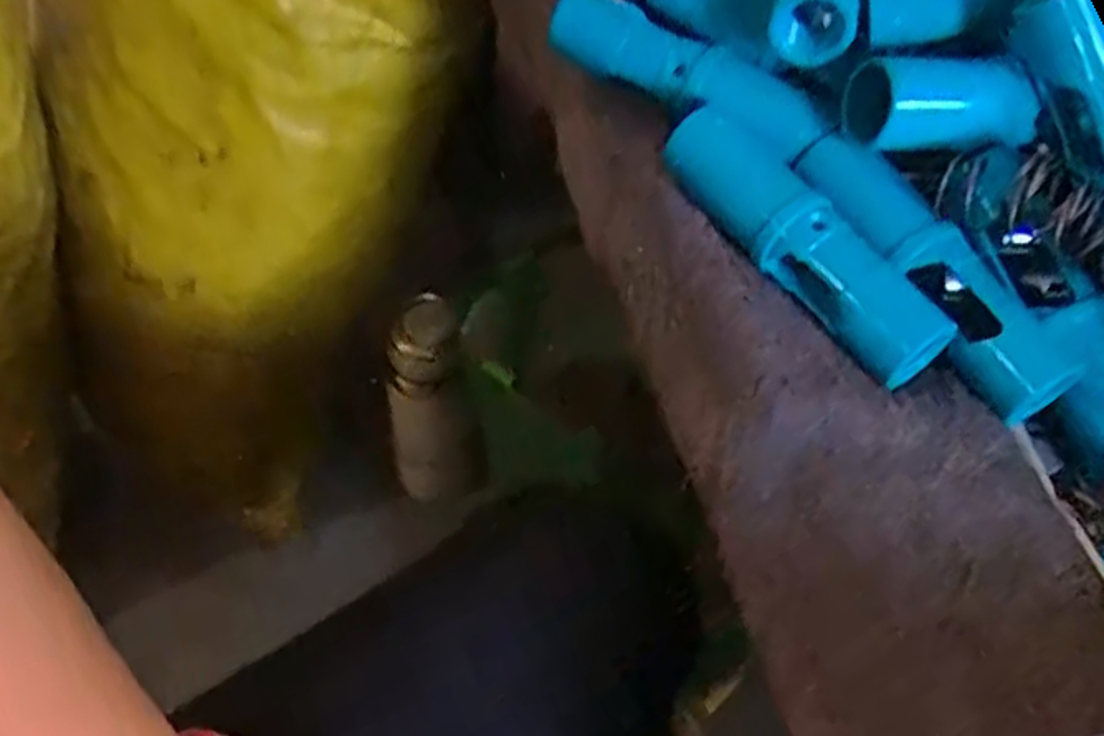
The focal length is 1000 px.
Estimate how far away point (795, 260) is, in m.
0.34
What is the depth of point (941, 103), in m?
0.33
